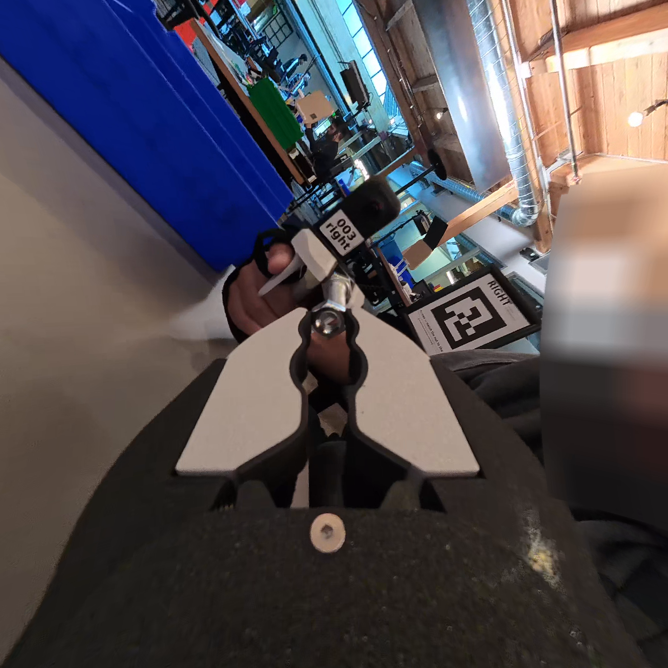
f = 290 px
the surface at 665,66 camera distance	2.30 m
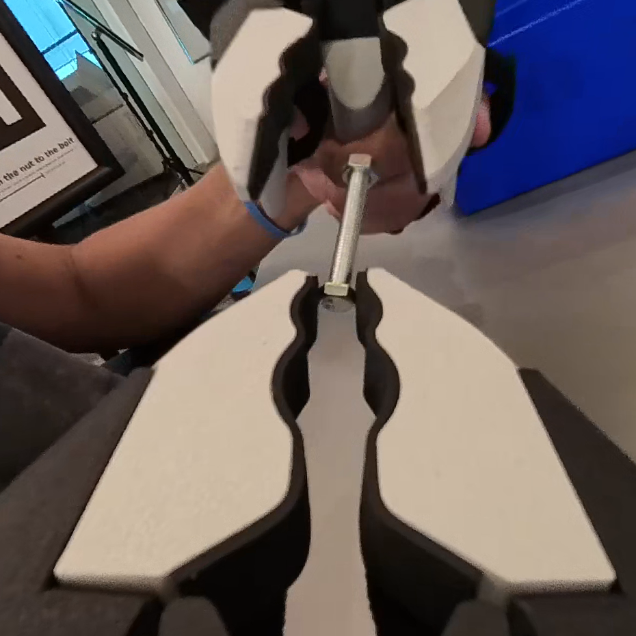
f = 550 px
the surface at 174,453 camera distance	0.08 m
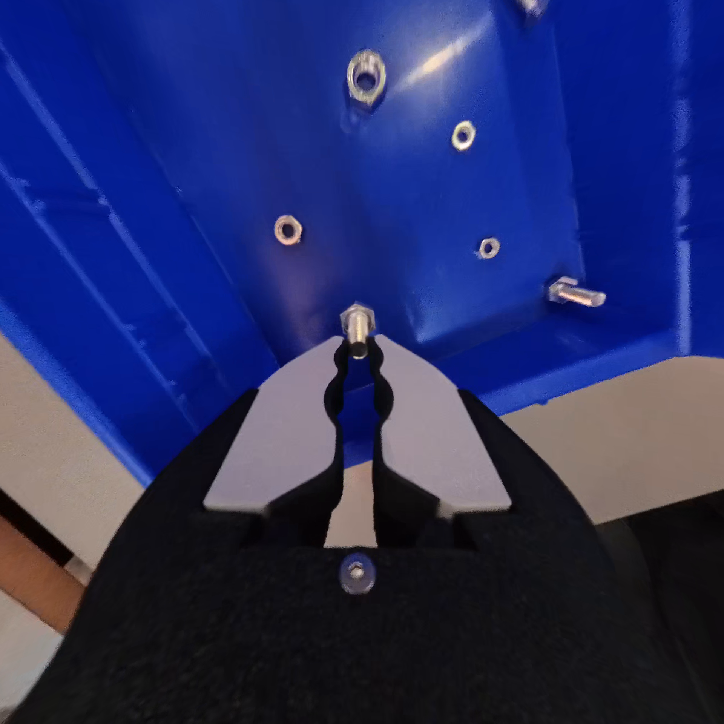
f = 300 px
the surface at 479,317 camera distance	0.18 m
